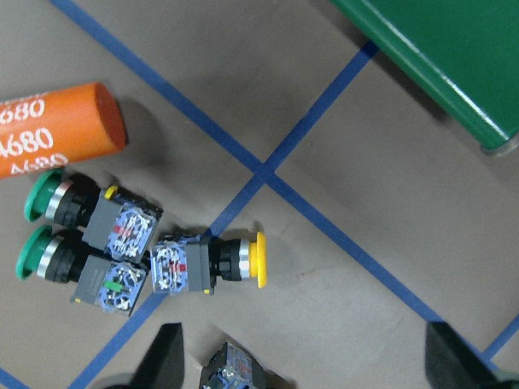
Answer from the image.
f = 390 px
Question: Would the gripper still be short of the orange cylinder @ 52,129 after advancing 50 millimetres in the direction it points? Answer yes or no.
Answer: yes

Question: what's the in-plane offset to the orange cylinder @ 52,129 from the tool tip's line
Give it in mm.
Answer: left by 141; up by 83

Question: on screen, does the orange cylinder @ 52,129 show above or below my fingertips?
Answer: above

